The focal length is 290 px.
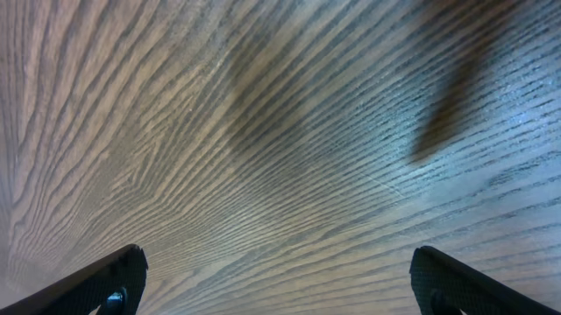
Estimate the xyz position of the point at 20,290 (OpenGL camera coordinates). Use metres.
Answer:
(-0.658, -0.343, -0.722)

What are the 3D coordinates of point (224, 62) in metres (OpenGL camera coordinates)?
(-0.020, 0.035, -0.106)

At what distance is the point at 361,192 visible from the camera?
12.6 cm

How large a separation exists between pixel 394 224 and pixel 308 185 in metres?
0.04

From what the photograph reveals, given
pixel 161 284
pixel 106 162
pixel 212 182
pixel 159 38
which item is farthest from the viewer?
pixel 161 284

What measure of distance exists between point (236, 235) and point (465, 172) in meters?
0.14

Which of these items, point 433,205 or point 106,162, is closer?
point 433,205

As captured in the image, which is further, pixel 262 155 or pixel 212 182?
pixel 212 182

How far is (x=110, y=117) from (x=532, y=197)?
189 mm

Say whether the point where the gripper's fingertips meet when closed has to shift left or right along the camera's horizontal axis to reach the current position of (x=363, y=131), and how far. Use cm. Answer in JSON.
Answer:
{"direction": "right", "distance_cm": 3.2}

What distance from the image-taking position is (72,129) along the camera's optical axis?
169mm

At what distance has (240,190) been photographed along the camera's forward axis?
15.3cm

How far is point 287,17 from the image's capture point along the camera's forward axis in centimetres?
8.9

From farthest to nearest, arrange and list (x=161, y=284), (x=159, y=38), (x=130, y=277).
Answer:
1. (x=161, y=284)
2. (x=159, y=38)
3. (x=130, y=277)

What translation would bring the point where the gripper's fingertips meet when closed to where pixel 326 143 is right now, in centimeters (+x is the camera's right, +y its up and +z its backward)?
(2.0, 4.0, -2.0)

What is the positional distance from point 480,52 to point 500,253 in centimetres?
9.3

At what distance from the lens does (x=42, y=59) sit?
0.14 metres

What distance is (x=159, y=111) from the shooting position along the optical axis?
13.4cm

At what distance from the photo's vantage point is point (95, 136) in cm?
16.5

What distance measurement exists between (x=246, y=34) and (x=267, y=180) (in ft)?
0.23

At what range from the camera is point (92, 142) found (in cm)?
17.0

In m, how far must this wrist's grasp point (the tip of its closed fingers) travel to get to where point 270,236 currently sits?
0.08

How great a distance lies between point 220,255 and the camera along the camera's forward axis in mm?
214

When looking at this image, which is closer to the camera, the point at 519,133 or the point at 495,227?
the point at 519,133

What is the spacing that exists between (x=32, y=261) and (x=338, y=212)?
1.804 feet

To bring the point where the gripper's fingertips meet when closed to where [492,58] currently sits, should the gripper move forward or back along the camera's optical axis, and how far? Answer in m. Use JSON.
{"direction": "back", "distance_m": 0.017}

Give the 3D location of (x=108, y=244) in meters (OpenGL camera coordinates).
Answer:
(-0.170, -0.088, -0.282)
